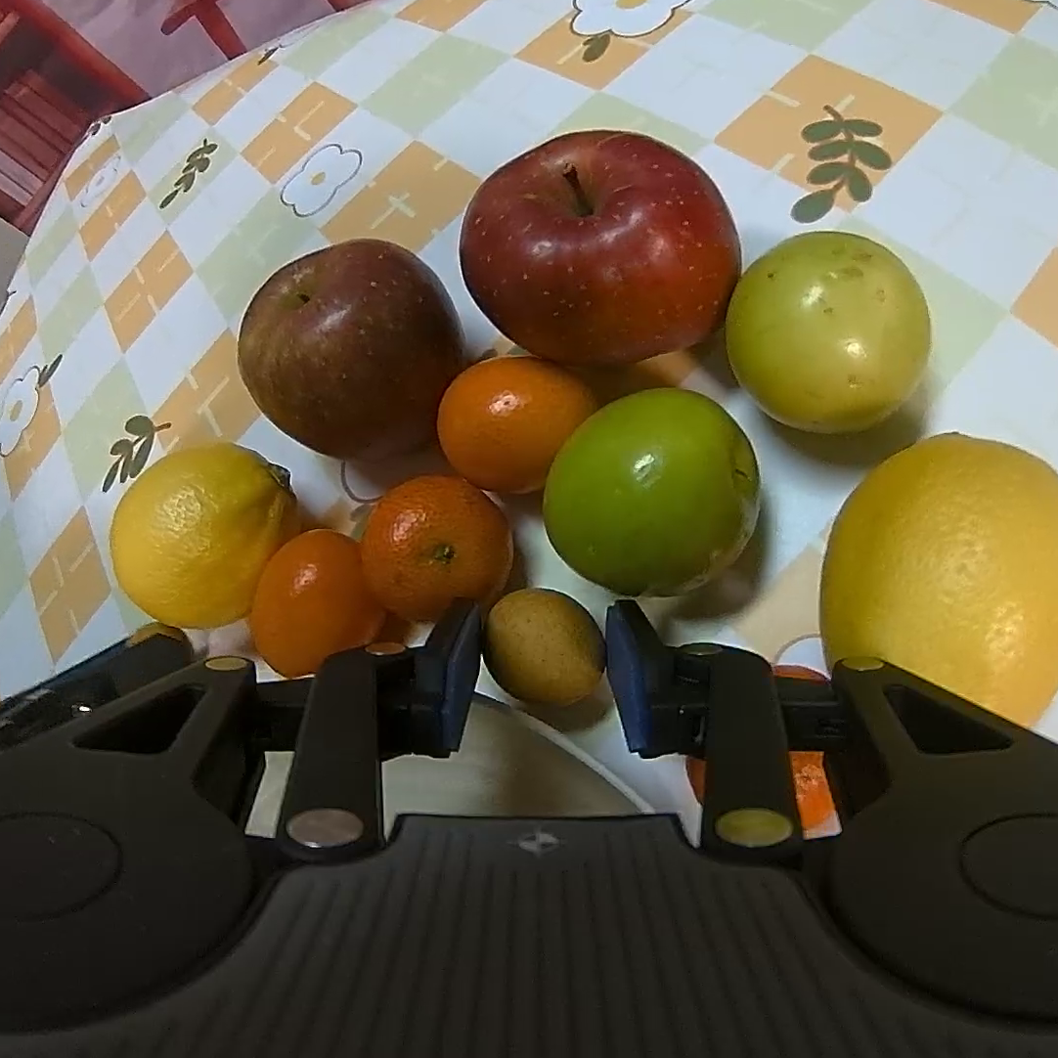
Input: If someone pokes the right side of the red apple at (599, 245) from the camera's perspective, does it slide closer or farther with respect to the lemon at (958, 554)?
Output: Farther.
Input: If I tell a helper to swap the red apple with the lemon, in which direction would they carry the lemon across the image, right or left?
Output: Left.
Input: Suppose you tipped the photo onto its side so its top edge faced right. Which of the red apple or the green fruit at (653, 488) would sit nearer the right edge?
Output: The red apple.
